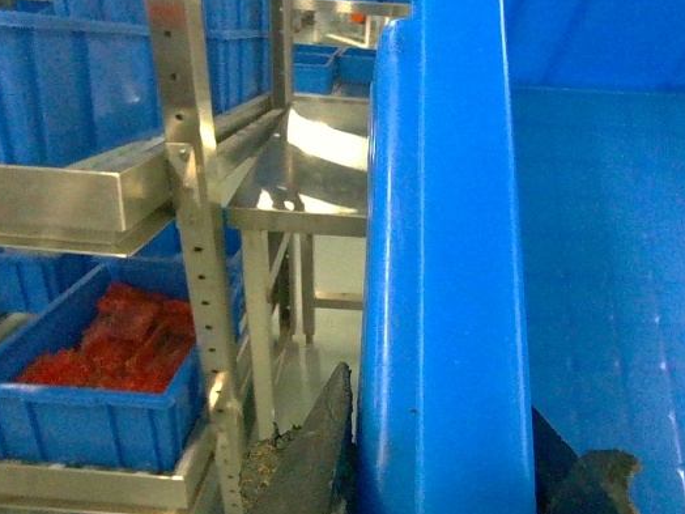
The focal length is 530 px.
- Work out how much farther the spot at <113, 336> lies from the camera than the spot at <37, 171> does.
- About 571 mm further away.
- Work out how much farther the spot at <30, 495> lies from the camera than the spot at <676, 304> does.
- About 663 mm further away.
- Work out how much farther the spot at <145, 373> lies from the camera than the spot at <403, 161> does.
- About 991 mm further away.
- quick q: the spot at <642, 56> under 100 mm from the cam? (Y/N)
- N.
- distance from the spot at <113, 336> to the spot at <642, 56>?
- I get 1136 mm.
